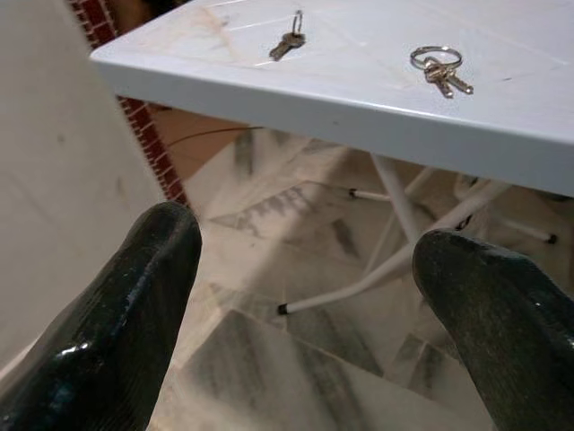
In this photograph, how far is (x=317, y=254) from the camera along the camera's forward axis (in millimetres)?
1072

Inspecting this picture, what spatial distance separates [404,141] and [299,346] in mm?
738

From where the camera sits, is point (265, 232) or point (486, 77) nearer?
point (486, 77)

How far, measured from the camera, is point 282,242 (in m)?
1.12

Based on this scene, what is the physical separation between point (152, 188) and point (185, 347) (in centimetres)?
45.9

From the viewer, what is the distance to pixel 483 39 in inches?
12.73

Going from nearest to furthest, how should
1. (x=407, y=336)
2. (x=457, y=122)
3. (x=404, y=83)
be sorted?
1. (x=457, y=122)
2. (x=404, y=83)
3. (x=407, y=336)

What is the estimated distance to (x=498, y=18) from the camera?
0.35 m

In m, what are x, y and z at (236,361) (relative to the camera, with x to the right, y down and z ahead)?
(-0.132, 0.351, 0.898)

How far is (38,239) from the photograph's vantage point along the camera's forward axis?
845mm

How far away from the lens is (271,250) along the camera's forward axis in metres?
1.11

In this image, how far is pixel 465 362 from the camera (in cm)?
8.2

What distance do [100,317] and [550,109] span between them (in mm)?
290

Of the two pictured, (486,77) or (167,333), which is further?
(486,77)

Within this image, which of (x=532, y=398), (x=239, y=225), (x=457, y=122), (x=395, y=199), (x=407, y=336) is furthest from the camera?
(x=239, y=225)

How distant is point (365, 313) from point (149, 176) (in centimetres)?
70.7

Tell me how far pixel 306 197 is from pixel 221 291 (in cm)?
43.5

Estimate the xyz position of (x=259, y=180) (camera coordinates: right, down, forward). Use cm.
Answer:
(-11.1, -14.1, 134.6)

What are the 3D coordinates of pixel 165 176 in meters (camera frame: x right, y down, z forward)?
(-0.363, -0.125, 1.059)

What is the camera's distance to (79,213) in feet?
2.96

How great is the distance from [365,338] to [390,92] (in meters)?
0.74

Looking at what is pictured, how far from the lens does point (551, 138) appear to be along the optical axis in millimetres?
221
